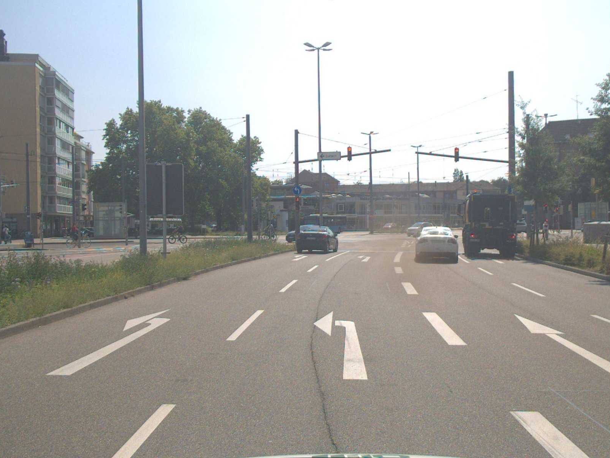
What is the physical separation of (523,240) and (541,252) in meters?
8.05

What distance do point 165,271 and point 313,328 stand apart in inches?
285

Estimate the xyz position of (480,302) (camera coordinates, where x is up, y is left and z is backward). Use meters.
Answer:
(-1.41, -3.54, -12.29)

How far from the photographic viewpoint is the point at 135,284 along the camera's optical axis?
538 inches

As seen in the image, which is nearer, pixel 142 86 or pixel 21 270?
pixel 21 270

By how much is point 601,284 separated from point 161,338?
12.7 metres

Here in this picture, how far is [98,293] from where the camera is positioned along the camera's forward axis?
38.7 ft

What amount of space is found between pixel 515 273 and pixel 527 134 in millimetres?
13579

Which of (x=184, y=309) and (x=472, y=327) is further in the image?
(x=184, y=309)

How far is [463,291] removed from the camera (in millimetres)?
14380

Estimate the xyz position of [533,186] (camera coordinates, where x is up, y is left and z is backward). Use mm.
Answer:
(2047, -11535, -30670)

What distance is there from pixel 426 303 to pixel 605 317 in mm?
3317

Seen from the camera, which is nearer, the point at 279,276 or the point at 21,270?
the point at 21,270

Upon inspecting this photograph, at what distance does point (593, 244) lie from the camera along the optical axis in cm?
2388

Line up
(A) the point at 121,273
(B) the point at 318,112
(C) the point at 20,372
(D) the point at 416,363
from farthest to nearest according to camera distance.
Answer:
(B) the point at 318,112
(A) the point at 121,273
(D) the point at 416,363
(C) the point at 20,372

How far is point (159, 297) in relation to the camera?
13134 mm

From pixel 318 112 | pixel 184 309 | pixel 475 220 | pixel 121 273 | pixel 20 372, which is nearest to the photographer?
pixel 20 372

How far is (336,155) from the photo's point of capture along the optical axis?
39.5 m

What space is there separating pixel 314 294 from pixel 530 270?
10.5 meters

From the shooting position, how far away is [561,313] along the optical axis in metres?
11.1

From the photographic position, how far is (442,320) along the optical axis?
1006 cm

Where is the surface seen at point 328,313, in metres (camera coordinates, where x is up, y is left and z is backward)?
(-1.42, -0.42, -10.87)

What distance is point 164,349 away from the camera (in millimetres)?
7759
